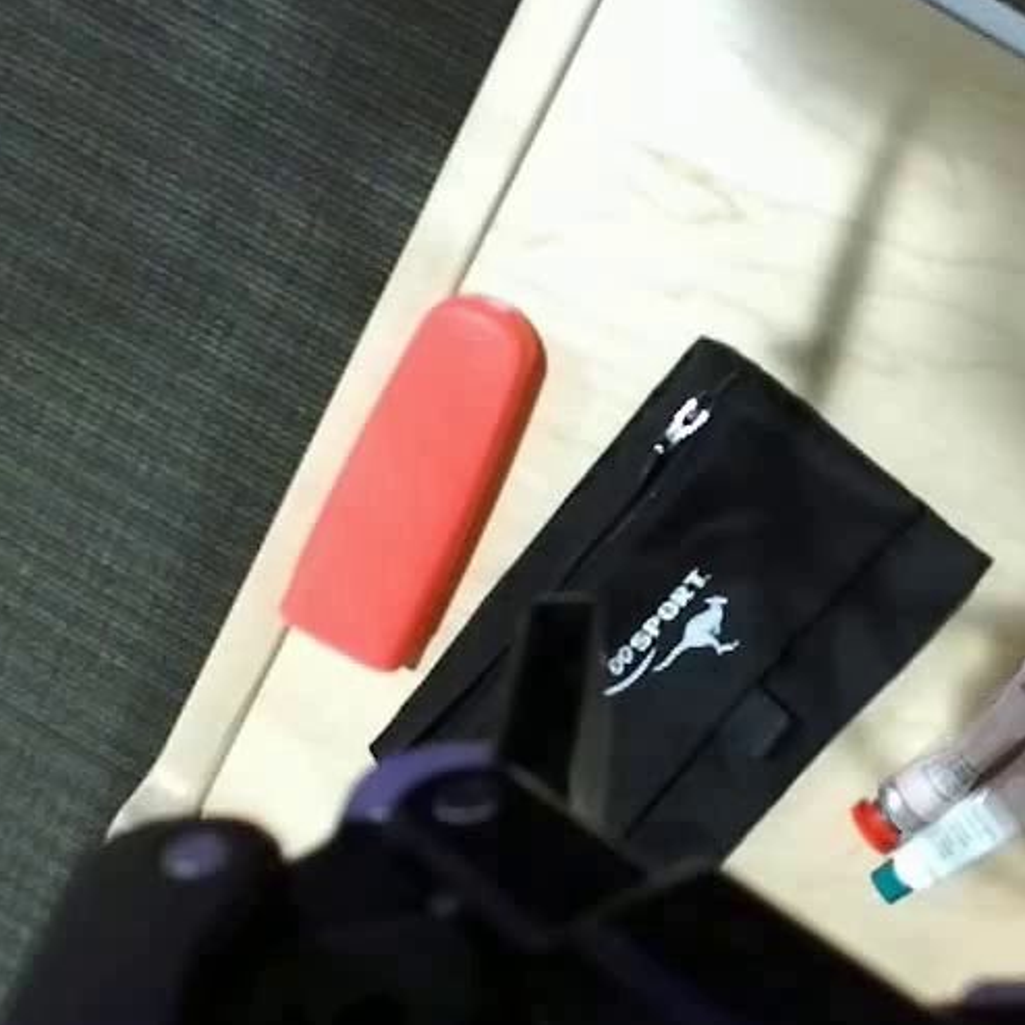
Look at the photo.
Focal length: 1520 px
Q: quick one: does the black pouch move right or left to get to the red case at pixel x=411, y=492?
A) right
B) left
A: B
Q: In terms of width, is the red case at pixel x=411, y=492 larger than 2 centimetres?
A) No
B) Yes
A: B
